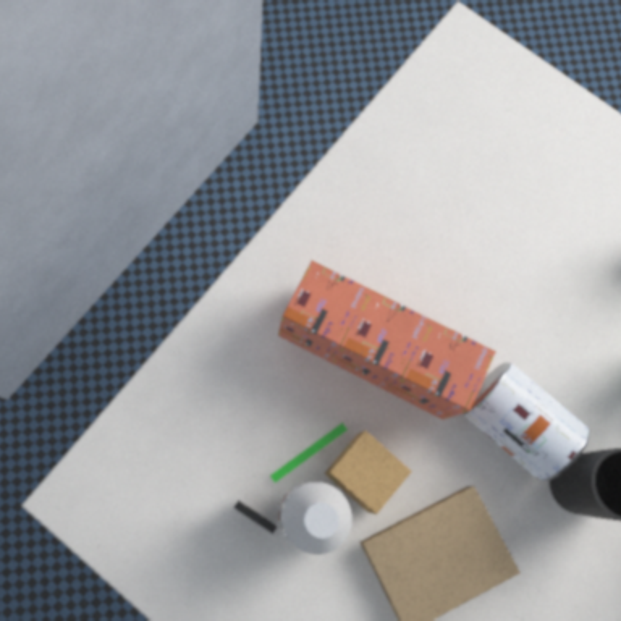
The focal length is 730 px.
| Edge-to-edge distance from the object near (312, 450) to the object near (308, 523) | 1.4 cm |
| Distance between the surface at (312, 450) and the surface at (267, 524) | 10.7 cm |
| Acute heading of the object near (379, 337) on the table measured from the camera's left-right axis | 26 deg |
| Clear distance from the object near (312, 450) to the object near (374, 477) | 1.1 cm |
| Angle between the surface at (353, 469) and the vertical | 90 deg |
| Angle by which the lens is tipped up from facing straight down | 14 deg |
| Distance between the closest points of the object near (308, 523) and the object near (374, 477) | 1.1 cm |
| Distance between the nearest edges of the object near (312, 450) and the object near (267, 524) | 3.6 cm |
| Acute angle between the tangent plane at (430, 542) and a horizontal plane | 0 deg |
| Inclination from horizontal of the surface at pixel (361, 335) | 0 deg |
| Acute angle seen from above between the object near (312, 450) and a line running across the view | 36 deg |
